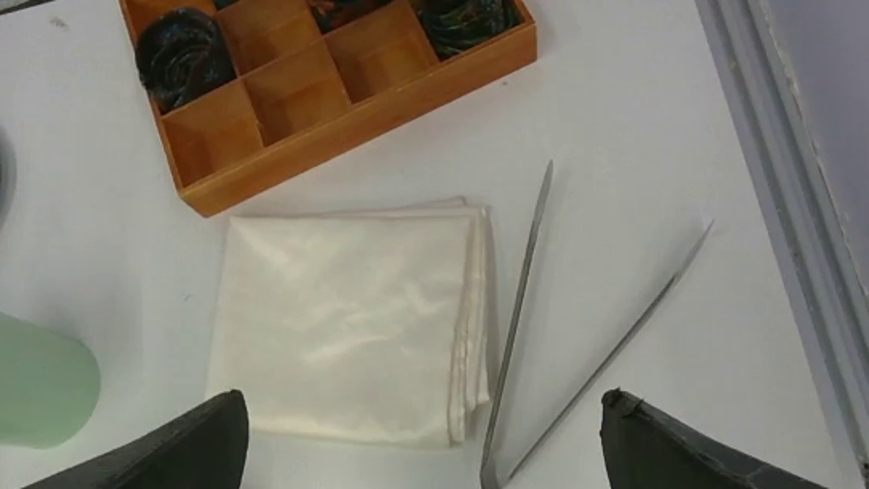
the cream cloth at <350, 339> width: 23.3 cm.
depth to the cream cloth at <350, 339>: 51.7 cm.
